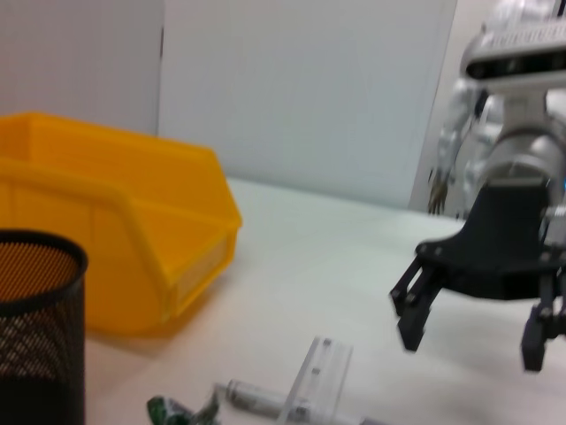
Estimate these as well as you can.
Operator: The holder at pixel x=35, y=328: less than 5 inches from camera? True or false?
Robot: False.
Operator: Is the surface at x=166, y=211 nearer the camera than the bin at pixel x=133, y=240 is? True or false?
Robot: False.
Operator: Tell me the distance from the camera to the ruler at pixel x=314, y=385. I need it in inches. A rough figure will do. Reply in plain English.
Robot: Roughly 14 inches.
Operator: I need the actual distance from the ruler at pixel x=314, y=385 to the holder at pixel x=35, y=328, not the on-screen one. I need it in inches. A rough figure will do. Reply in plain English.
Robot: My estimate is 8 inches.
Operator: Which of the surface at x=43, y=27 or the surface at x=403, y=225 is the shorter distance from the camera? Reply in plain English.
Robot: The surface at x=43, y=27, I think.
